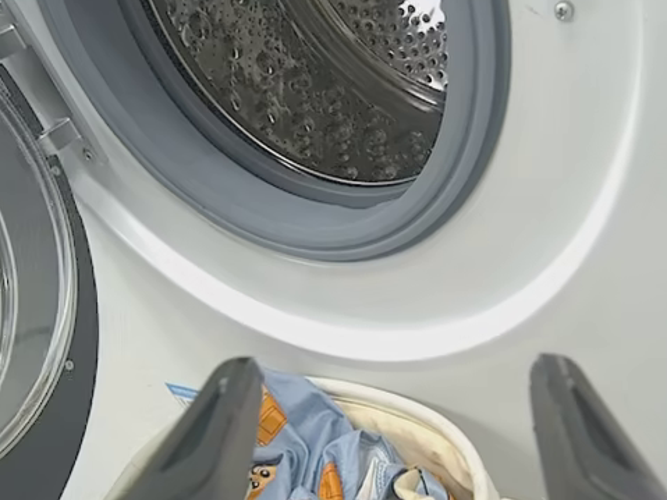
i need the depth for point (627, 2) 27.6 cm
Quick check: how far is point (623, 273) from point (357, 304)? 22.0 cm
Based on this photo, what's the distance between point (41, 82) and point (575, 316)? 40.8 cm
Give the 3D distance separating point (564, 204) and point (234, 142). 29.2 cm
